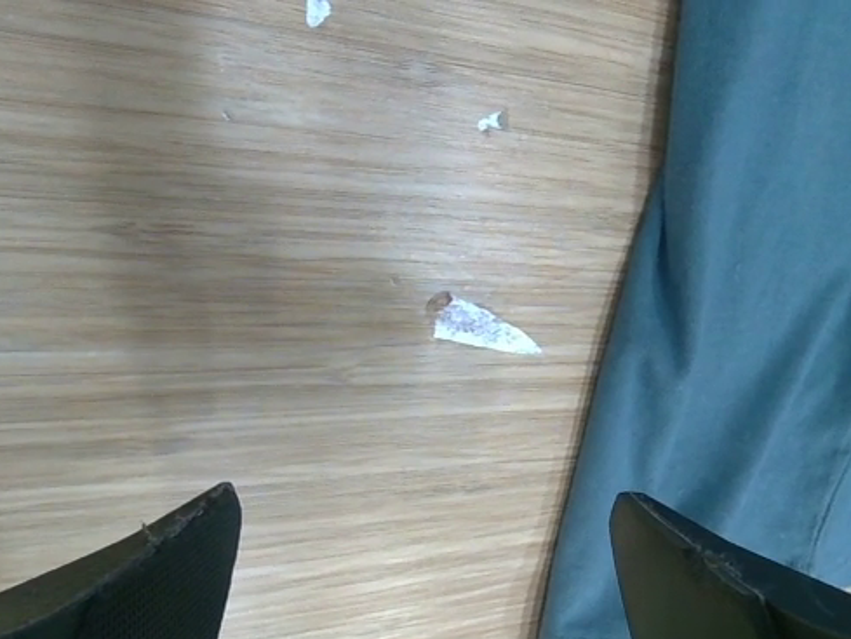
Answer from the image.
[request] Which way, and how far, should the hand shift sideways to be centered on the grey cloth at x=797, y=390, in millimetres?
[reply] 128 millimetres right
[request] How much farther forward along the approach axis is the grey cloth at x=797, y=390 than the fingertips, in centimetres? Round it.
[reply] 8 centimetres
